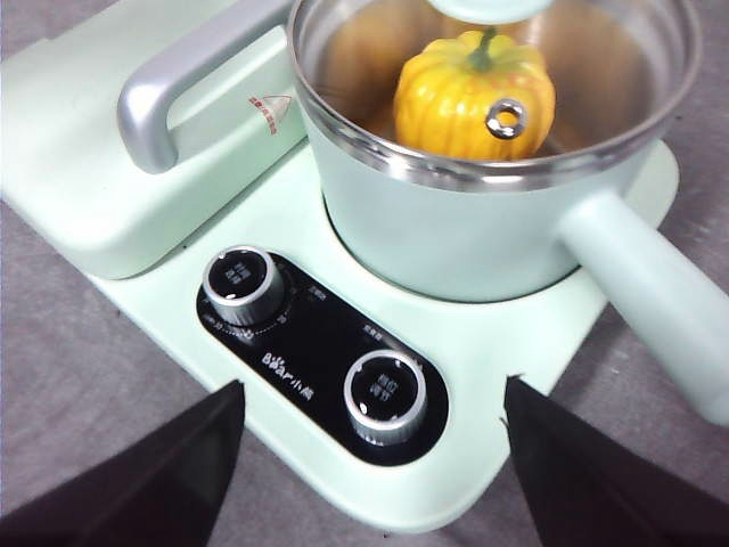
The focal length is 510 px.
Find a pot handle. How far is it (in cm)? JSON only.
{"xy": [666, 299], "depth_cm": 16.7}
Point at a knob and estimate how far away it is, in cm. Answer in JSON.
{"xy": [242, 282], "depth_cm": 23.1}
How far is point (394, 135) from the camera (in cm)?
29.2
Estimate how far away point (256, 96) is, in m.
0.274
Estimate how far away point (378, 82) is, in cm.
27.6
